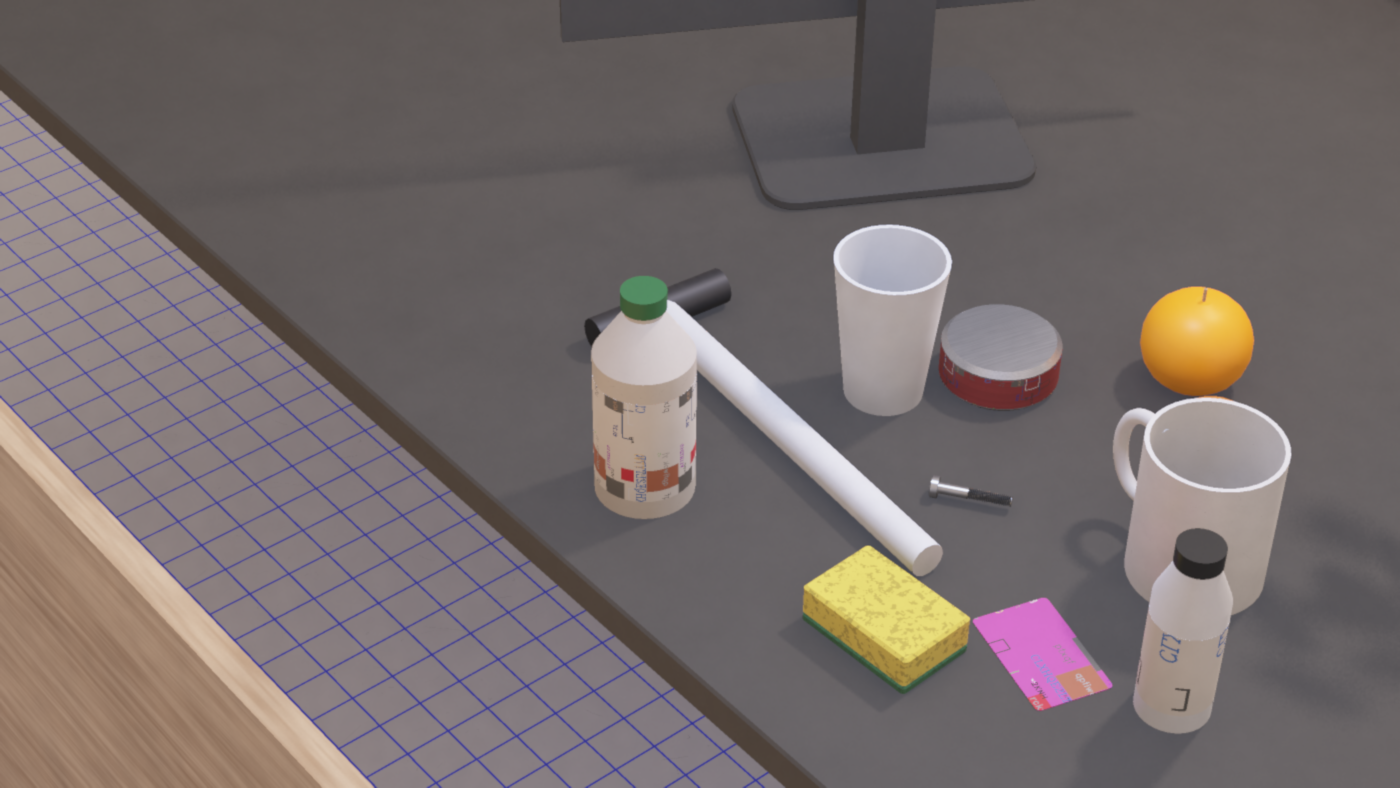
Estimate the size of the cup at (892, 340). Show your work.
True size ≈ 13.2 cm
Edge pixels: (892, 225), (892, 415)
Size in pixels = 415 - 225 = 190 px
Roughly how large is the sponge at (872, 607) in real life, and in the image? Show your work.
True size ≈ 9.6 cm
Edge pixels: (825, 572), (947, 664)
Size in pixels = √((947 - 825)² + (664 - 572)²) = 153 px
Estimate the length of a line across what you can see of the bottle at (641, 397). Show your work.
True size ≈ 6.6 cm
Edge pixels: (592, 397), (695, 397)
Size in pixels = 695 - 592 = 103 px
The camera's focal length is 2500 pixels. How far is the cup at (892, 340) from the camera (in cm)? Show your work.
Distance = focal length × true size / size in pixels = 2500 × 13.2 / 190 = 173.7 cm
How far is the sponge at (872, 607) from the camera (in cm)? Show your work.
Distance = focal length × true size / size in pixels = 2500 × 9.6 / 153 = 156.9 cm
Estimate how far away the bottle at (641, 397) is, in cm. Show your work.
Distance = focal length × true size / size in pixels = 2500 × 6.6 / 103 = 160.2 cm
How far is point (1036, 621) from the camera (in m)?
1.583
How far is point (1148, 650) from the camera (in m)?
1.488
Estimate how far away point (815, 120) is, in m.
2.010
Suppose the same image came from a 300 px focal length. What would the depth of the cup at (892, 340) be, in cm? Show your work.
Distance = focal length × true size / size in pixels = 300 × 13.2 / 190 = 20.8 cm
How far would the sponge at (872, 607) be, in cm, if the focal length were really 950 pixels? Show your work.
Distance = focal length × true size / size in pixels = 950 × 9.6 / 153 = 59.6 cm
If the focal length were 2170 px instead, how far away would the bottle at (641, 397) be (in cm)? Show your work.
Distance = focal length × true size / size in pixels = 2170 × 6.6 / 103 = 139.0 cm
